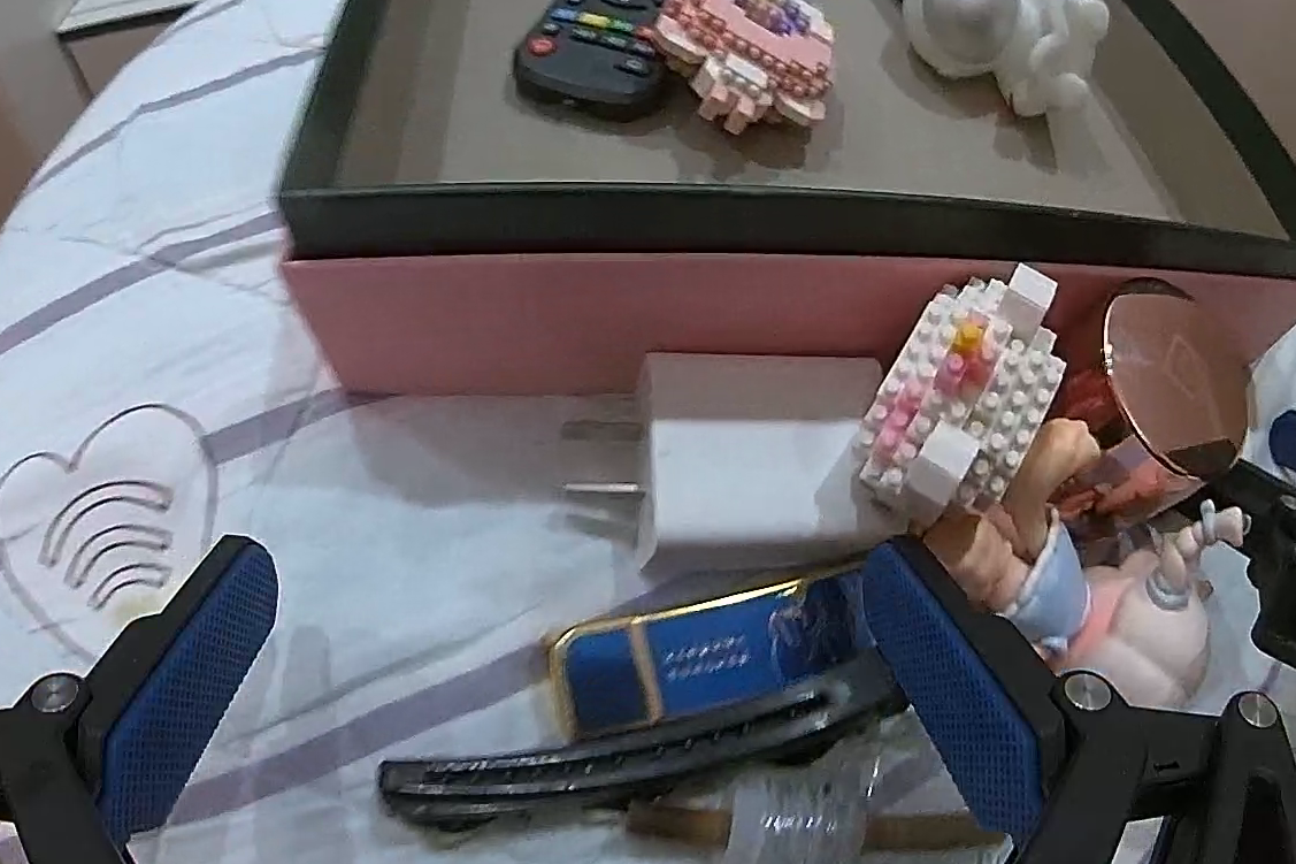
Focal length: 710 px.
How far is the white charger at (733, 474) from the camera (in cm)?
13.4
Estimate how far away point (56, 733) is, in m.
0.054
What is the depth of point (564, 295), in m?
0.119
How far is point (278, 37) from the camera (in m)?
0.218
